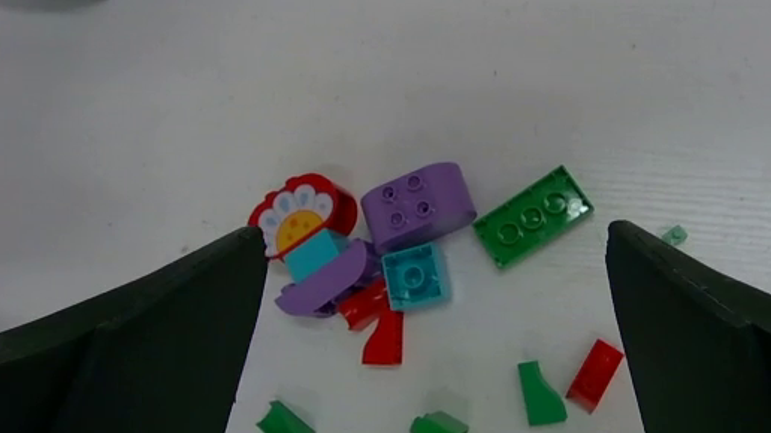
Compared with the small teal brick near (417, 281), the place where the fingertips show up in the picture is higher.
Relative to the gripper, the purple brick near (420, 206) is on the left.
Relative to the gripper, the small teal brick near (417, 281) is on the left.
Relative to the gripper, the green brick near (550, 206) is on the right.
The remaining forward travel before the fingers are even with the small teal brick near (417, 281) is 8.4 cm.
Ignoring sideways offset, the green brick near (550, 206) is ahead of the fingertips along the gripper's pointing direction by 11.6 cm.
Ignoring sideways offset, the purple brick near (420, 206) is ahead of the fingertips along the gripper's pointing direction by 10.9 cm.
